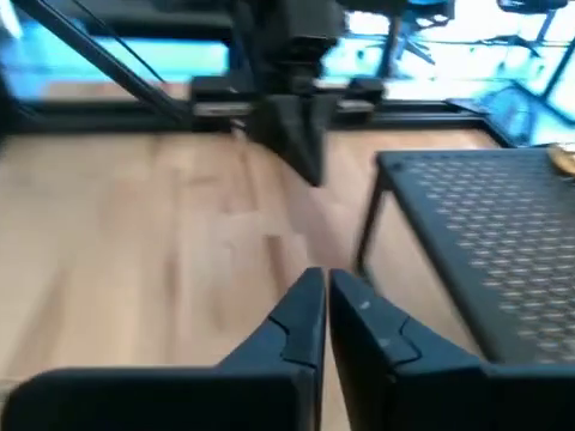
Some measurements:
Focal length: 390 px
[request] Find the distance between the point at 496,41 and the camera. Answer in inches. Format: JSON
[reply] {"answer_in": 130.0}
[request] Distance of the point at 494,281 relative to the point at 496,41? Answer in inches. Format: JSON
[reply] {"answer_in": 151.3}
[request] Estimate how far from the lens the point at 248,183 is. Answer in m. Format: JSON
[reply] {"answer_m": 0.493}
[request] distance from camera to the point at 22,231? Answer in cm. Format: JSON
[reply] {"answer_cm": 40.2}
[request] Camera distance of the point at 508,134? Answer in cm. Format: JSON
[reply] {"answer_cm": 62.6}
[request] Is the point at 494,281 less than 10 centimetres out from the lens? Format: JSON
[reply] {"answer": false}
